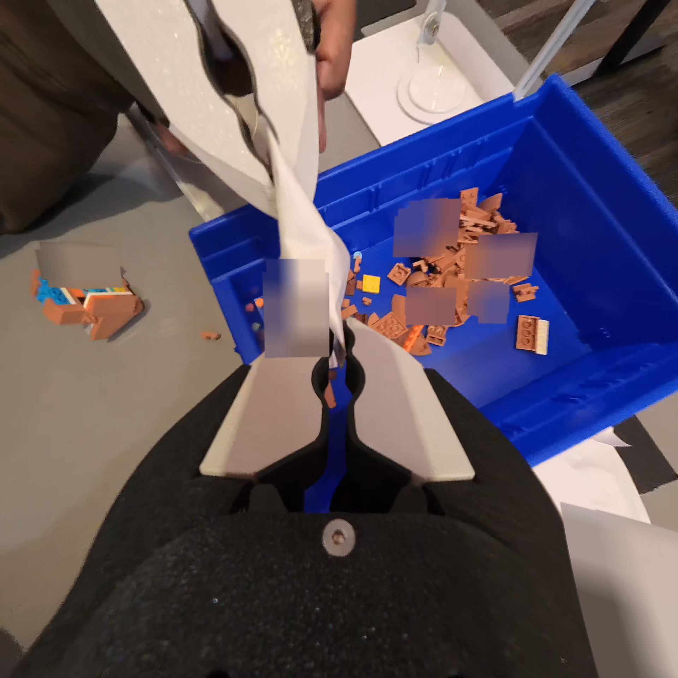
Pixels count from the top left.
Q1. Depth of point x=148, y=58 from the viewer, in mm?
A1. The camera is 101 millimeters from point x=148, y=58.

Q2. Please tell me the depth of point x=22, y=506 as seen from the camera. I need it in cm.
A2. It's 24.7 centimeters away.

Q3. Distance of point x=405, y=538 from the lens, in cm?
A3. Its depth is about 5.0 centimeters.

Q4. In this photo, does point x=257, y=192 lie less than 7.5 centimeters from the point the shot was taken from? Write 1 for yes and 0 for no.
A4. 0

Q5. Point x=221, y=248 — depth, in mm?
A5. I'd say 204 millimeters.

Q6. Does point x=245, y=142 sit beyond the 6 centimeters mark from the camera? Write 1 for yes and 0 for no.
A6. 1

